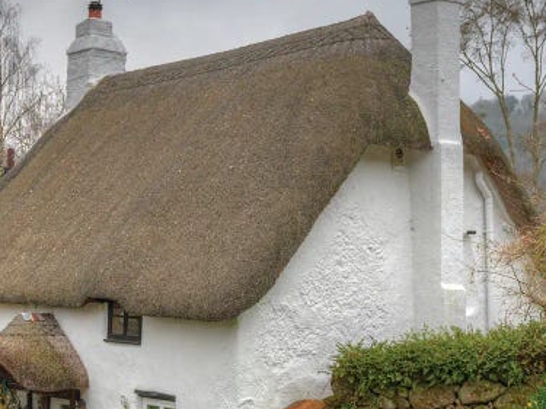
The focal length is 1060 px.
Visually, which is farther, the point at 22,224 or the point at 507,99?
the point at 507,99

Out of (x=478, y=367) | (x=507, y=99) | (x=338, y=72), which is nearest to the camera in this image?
(x=478, y=367)

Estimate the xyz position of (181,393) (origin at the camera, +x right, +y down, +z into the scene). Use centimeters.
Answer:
(-138, 285, 1584)

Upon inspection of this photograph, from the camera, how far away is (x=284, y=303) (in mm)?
15605

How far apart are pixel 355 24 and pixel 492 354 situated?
6903mm

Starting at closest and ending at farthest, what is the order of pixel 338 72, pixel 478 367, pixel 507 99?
pixel 478 367
pixel 338 72
pixel 507 99

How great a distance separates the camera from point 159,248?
1642 cm

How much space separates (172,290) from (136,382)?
6.71 ft

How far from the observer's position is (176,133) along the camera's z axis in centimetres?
1949

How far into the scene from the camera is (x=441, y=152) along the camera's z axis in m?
17.3

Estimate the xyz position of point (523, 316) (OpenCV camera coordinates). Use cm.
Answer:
(420, 189, 1812)

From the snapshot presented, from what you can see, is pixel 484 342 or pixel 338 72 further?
pixel 338 72

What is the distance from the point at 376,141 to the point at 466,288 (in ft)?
10.8

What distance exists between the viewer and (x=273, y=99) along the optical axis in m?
18.1

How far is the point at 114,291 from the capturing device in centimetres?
1631

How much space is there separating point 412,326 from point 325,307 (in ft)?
6.44

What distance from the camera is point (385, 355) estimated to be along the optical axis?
15.1m

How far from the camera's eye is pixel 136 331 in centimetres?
1681

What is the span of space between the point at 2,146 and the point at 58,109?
3259mm

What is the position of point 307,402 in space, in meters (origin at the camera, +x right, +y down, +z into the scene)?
(0.51, 2.91, 15.54)

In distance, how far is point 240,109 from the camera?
18564mm

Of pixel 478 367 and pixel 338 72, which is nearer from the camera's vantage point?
pixel 478 367

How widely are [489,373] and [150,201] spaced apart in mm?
6354
